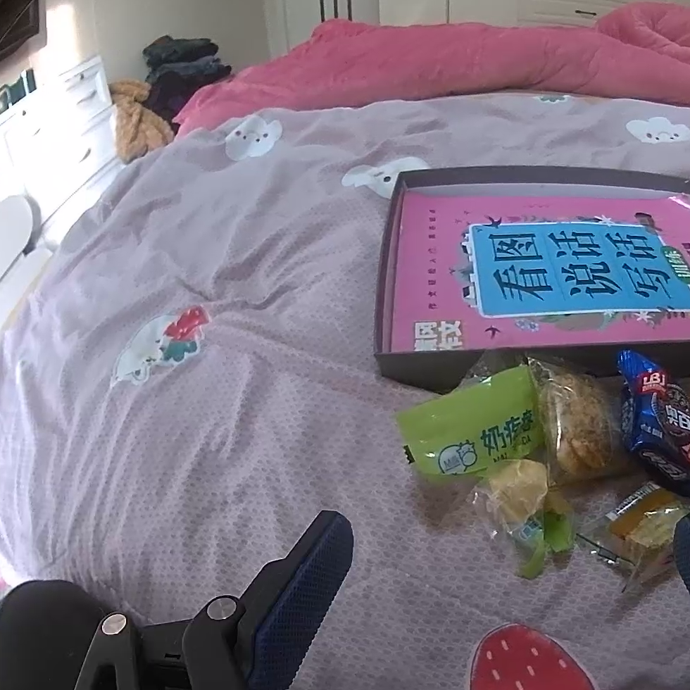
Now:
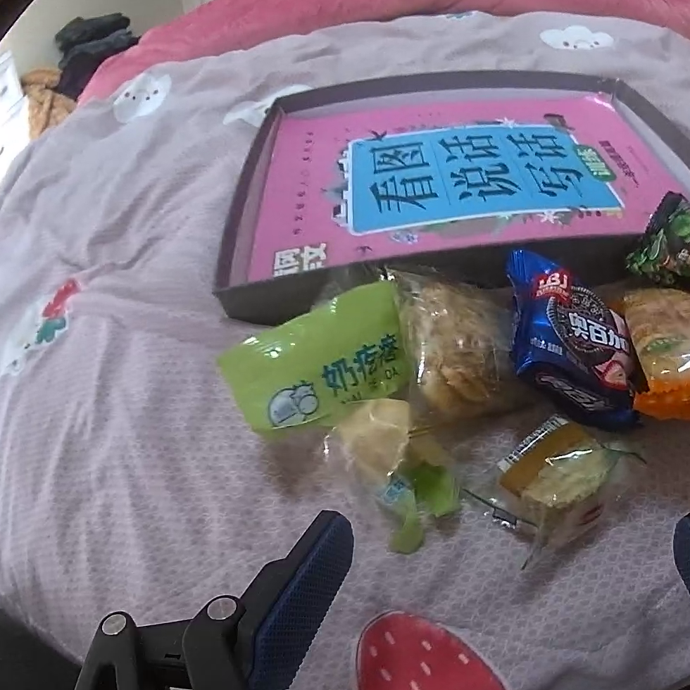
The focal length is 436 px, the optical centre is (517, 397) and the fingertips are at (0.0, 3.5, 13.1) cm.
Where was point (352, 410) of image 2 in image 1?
[502, 466]
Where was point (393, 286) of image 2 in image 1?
[532, 371]
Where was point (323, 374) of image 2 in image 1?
[481, 437]
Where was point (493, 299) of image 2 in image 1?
[606, 388]
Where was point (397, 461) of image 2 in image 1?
[535, 508]
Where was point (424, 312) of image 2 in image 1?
[558, 396]
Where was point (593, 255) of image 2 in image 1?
[679, 353]
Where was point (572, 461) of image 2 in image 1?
[663, 516]
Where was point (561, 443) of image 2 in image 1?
[655, 502]
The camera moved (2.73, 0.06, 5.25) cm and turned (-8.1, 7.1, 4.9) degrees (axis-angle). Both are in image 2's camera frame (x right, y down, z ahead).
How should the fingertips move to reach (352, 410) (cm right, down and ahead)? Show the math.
In image 1: (502, 466)
Lens distortion: too large to triangulate
Estimated depth ≈ 14.3 cm
Right of the camera ≈ -5.7 cm
Down from the camera ≈ 0.5 cm
From the fingertips = (right, down, depth) - fingertips = (-5.7, 0.5, 14.3) - (0.0, 3.5, 13.1) = (-5.7, -3.0, 1.2) cm
Would the fingertips close on that exact spot? no
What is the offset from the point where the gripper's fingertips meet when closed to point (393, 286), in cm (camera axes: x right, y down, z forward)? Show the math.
In image 1: (532, 371)
Lens distortion: too large to triangulate
Estimated depth ≈ 16.1 cm
Right of the camera ≈ -4.8 cm
Down from the camera ≈ -4.3 cm
From the fingertips = (right, down, depth) - fingertips = (-4.8, -4.3, 16.1) - (0.0, 3.5, 13.1) = (-4.8, -7.8, 3.0) cm
Would the fingertips close on that exact spot? no
